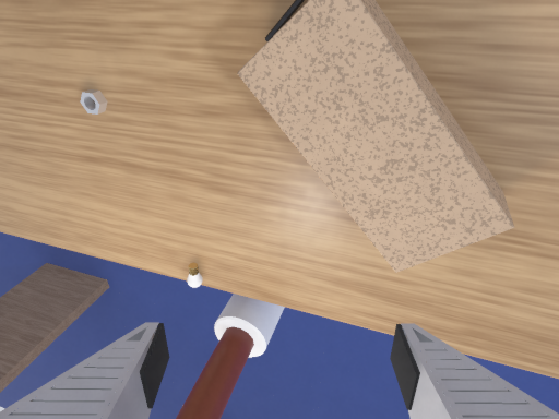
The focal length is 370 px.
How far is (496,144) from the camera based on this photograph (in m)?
0.329

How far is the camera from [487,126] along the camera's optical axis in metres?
0.324

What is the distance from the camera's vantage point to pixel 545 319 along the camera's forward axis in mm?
402

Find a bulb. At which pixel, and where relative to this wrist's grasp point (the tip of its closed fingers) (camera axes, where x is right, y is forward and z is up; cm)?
[193, 276], offset (-12.6, 41.8, -5.5)

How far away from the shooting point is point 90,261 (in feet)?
7.390

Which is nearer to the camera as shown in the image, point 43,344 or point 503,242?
point 503,242

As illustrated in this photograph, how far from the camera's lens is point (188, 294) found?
6.853 ft

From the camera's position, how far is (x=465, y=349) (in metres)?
0.462

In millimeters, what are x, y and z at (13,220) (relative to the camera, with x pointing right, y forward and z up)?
(-476, 658, -21)

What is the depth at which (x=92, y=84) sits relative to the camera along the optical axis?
0.445m

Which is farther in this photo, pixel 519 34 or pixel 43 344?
pixel 43 344

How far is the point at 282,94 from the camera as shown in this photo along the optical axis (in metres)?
0.304

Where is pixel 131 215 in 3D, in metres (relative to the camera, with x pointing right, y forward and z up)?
(-0.219, 0.543, -0.009)

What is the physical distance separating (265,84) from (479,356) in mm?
419

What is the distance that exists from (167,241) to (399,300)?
334mm

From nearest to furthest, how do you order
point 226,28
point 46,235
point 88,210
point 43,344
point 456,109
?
point 456,109, point 226,28, point 88,210, point 46,235, point 43,344

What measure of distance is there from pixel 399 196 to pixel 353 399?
6.881 feet

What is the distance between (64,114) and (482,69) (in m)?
0.485

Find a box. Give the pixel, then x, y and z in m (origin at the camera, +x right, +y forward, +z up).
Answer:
[377,131], at (0.078, 0.294, 0.062)

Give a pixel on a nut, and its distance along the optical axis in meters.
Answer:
(90, 103), 0.453 meters
